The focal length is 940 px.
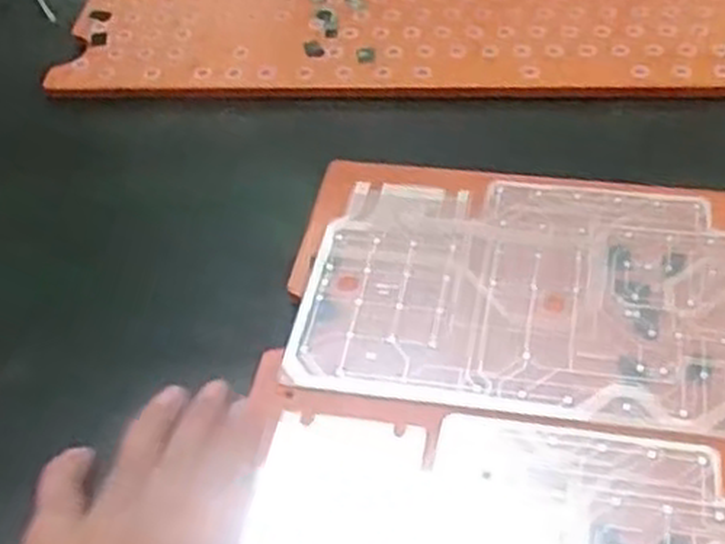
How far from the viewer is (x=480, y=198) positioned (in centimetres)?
45.8

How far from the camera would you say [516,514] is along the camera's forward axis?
354 mm

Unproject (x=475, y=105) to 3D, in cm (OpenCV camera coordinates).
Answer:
(6.2, -9.1, 51.3)

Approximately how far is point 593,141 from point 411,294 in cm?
15.5

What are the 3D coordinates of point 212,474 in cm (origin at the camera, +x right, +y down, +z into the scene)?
(-5.8, 7.8, 37.4)

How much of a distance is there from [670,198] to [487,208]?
8.7 centimetres

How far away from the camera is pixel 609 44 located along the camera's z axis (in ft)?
1.73

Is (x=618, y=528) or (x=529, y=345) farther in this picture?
(x=529, y=345)

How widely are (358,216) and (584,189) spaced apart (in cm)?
11.1

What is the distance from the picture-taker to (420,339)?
408 mm

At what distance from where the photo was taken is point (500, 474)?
14.49 inches

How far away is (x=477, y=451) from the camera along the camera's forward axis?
374 millimetres

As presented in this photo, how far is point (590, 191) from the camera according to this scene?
0.45 metres

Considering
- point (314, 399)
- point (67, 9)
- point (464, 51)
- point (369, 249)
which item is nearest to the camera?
point (314, 399)

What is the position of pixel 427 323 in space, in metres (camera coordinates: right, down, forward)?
(0.029, 0.022, 0.413)

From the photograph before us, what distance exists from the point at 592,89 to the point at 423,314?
18.3 cm

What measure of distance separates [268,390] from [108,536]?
0.09 m

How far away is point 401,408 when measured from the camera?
1.273ft

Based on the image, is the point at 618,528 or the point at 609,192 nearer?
the point at 618,528

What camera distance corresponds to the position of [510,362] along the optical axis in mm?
396

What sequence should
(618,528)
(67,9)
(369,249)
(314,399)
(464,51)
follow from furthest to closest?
(67,9)
(464,51)
(369,249)
(314,399)
(618,528)

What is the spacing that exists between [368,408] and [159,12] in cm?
32.5

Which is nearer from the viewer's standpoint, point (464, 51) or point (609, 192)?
point (609, 192)
